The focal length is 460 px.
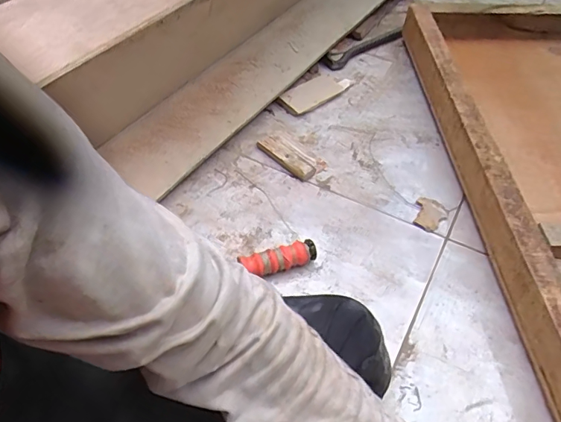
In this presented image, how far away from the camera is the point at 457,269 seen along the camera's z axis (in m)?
0.628

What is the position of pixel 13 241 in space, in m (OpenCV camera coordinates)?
(-0.116, 0.013, 0.199)

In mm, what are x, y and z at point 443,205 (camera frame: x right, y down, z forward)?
(244, -8, 692)

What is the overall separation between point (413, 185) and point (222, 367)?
513 mm

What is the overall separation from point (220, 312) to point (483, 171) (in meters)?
0.490

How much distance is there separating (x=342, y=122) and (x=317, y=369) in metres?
0.581

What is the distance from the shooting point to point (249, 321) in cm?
30.1

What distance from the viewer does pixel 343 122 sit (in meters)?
0.820

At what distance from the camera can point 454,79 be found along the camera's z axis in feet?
2.527

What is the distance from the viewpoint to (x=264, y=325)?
30.9cm

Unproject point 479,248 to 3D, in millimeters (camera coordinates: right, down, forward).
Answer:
(277, 53, 643)

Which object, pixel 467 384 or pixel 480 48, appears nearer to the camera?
pixel 467 384

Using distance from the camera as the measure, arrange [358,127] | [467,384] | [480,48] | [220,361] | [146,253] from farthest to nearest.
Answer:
[480,48], [358,127], [467,384], [220,361], [146,253]

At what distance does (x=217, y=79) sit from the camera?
30.43 inches

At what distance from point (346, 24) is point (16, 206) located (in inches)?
34.32

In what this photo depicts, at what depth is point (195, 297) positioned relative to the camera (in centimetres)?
27.0

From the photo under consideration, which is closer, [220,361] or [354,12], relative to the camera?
[220,361]

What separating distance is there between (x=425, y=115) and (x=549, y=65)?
0.262m

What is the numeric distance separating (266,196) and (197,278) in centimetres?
43.5

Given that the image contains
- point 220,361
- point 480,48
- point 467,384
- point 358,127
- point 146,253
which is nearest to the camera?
point 146,253

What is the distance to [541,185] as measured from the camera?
2.307ft

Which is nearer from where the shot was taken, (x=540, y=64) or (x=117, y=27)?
(x=117, y=27)

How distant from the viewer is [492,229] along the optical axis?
615 mm
